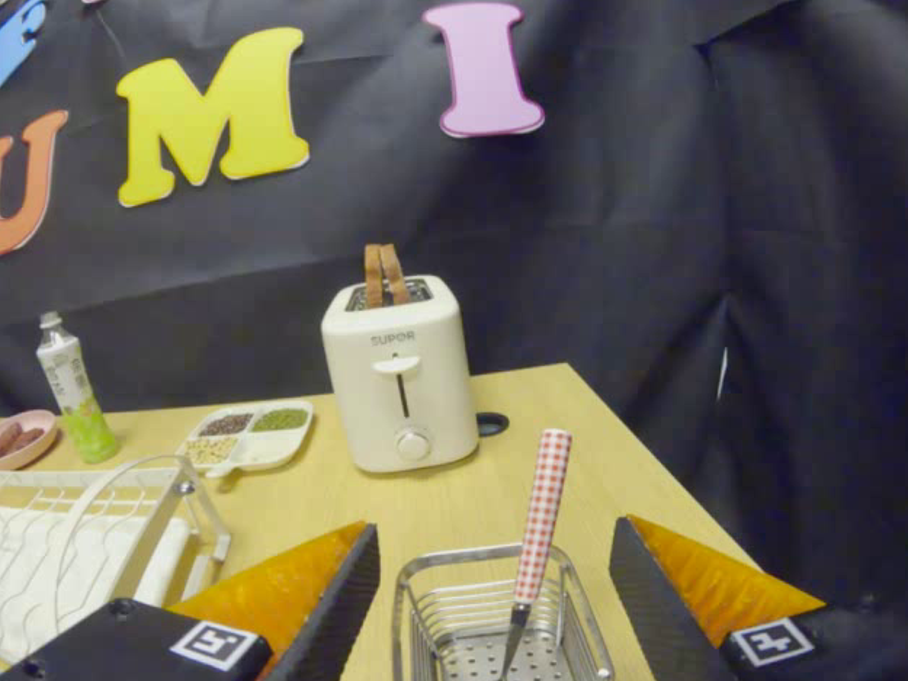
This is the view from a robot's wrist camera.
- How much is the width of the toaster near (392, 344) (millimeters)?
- 121 mm.
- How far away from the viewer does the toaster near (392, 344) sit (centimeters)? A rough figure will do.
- 38 cm.
